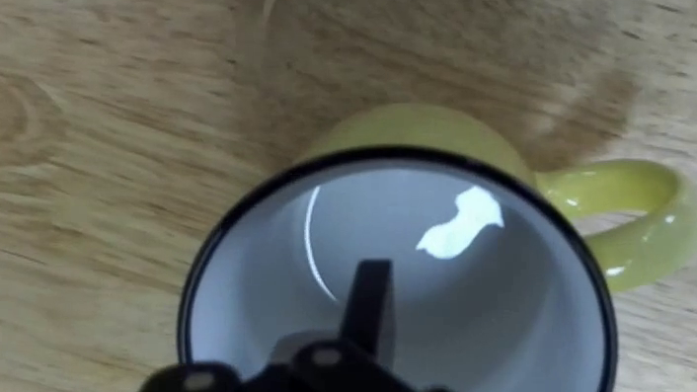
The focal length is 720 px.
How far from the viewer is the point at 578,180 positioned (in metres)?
0.197

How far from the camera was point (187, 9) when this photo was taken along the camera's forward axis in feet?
0.750

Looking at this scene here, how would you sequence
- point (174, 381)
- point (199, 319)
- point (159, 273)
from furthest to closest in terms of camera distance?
point (159, 273) → point (199, 319) → point (174, 381)

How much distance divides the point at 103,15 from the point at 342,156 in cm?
12.3

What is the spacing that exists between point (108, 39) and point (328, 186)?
8.0 centimetres

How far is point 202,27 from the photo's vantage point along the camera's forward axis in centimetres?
23.0

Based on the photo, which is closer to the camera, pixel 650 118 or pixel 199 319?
pixel 199 319

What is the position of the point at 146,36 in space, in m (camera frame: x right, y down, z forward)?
(-0.060, -0.049, 0.233)

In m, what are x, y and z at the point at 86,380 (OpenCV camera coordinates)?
(-0.092, 0.066, 0.273)

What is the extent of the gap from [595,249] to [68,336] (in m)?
0.190

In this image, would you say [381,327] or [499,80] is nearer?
[381,327]

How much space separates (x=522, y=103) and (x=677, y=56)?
0.163 feet

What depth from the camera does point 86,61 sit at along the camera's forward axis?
0.238 meters

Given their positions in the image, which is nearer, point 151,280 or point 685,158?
point 685,158

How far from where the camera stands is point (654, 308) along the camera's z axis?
23.8 cm

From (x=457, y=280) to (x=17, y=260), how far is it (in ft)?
0.485

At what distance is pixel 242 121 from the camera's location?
0.777 ft

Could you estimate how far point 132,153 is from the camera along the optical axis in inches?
9.64

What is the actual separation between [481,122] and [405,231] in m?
0.044

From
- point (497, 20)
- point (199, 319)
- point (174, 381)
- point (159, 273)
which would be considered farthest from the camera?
point (159, 273)

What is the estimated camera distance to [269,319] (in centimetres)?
20.2

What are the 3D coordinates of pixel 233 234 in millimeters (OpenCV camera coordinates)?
(-23, 8, 155)

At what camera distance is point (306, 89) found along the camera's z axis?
0.231 metres
